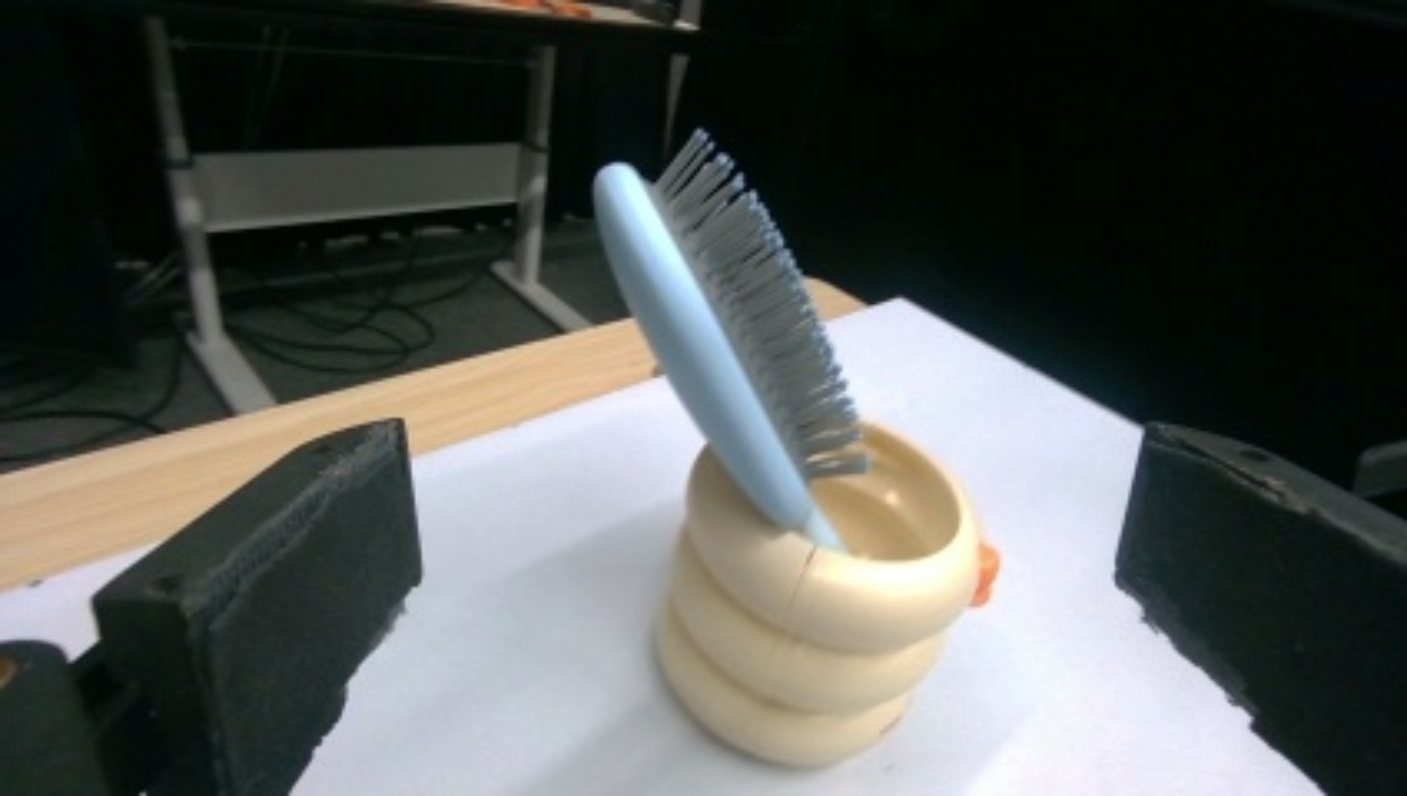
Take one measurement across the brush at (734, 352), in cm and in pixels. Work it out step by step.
Actual span ≈ 4.0 cm
Edges: (675, 384), (815, 310)
Span in pixels = √((815 − 675)² + (384 − 310)²) = 158 px
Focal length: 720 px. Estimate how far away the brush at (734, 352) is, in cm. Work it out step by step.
Distance = focal length × actual span ÷ span in pixels = 720 × 4.0 ÷ 158 = 18.2 cm
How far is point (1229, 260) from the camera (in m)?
1.079
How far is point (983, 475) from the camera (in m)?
0.437
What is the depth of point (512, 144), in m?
1.697
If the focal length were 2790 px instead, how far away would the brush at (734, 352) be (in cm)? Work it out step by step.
Distance = focal length × actual span ÷ span in pixels = 2790 × 4.0 ÷ 158 = 70.6 cm
